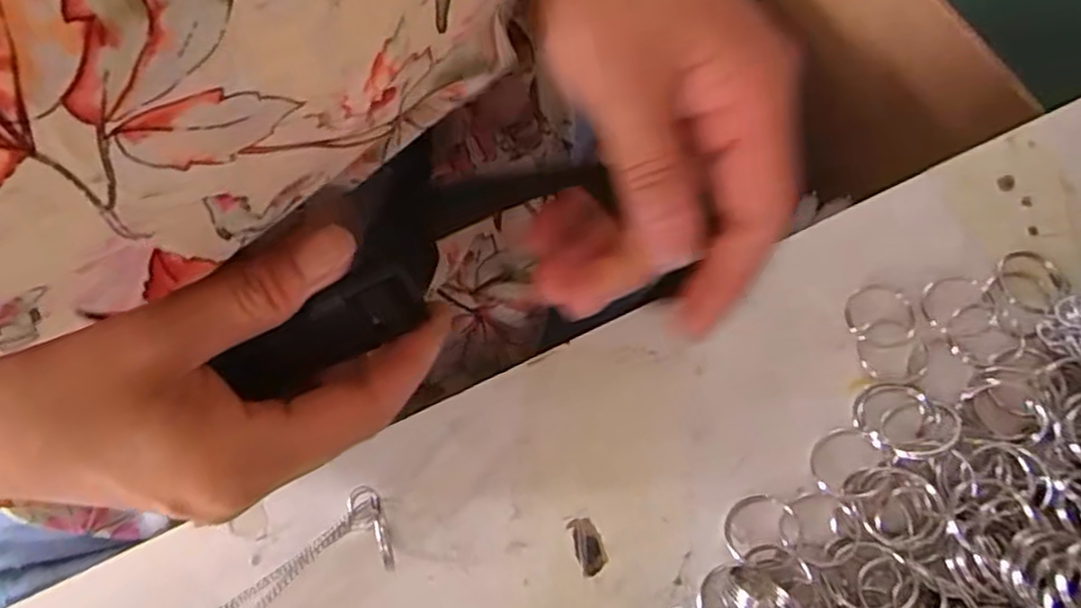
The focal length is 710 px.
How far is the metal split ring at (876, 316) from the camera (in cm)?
25.3
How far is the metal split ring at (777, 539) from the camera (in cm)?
23.2
